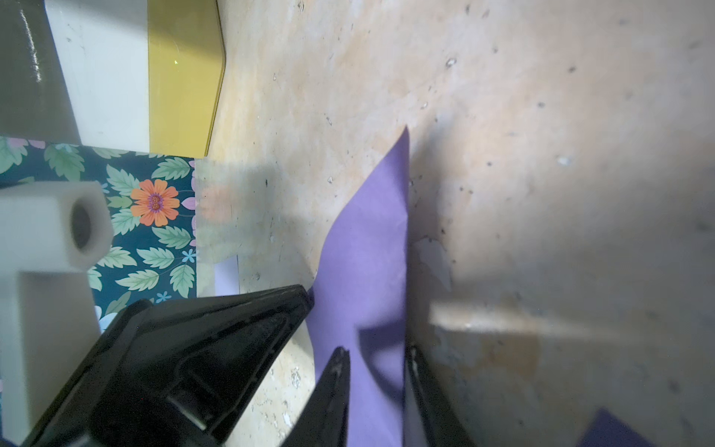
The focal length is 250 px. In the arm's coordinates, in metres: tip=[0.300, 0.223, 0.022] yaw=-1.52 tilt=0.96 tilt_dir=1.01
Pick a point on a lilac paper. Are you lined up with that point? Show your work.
Lilac paper: at (356, 319)
Spot straight below the gripper: (383, 354)
Gap right in the image ≈ -0.017 m
Gap up in the image ≈ 0.009 m
Image right, in the arm's axes = (cos(yaw), sin(yaw)) = (cos(-1.52), sin(-1.52)) = (0.051, -0.999)
Image up, in the arm's axes = (-sin(yaw), cos(yaw)) = (0.999, 0.051)
Move = gap right × image right + gap up × image up = -0.017 × (0.051, -0.999) + 0.009 × (0.999, 0.051) = (0.008, 0.017) m
Goal = tip + move = (0.300, 0.223) + (0.008, 0.017) = (0.308, 0.240) m
Length of the move = √(0.008² + 0.017²) = 0.019 m
Lined up (within 0.02 m)? 0.019 < 0.02, so yes
